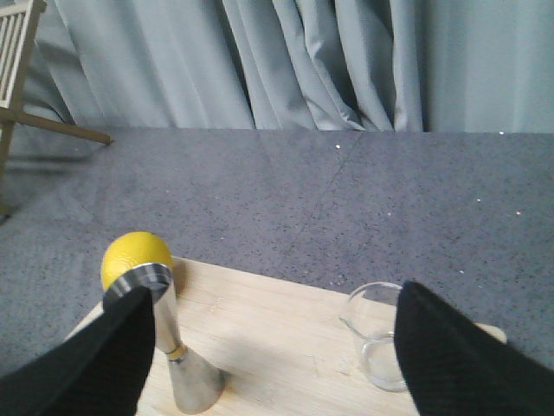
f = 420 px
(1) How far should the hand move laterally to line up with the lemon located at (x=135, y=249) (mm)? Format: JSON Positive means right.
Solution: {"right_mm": -134}
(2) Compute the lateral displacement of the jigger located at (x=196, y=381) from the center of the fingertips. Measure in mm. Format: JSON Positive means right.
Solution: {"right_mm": -60}
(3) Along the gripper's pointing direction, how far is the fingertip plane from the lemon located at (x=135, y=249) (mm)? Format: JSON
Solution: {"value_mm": 265}
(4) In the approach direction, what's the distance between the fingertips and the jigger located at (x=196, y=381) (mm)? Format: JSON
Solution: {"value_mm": 151}
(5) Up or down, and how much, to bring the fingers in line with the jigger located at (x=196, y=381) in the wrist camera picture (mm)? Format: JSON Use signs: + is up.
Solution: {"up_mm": -167}
